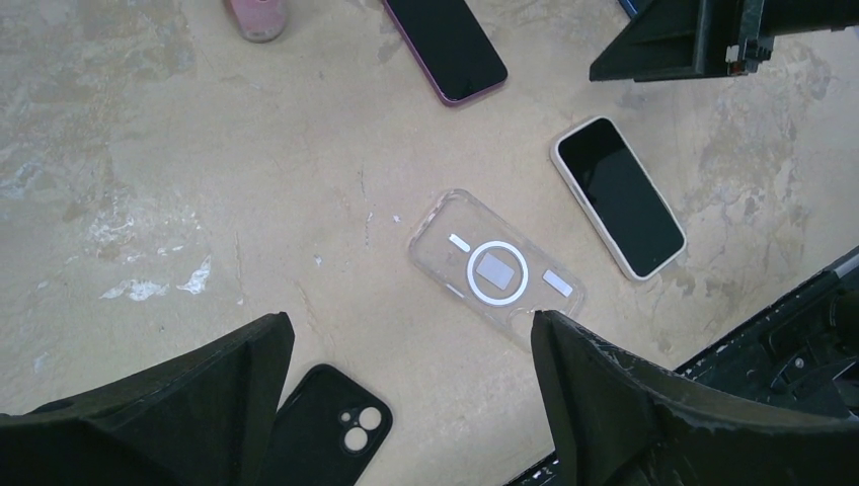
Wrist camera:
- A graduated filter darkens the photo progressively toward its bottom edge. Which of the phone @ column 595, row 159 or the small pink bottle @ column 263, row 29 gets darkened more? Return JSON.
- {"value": "the phone"}
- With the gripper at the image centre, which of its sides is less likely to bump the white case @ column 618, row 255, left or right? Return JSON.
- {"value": "left"}
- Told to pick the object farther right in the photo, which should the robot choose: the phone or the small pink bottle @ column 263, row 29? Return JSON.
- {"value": "the phone"}
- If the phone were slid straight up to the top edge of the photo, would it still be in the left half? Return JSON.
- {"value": "no"}
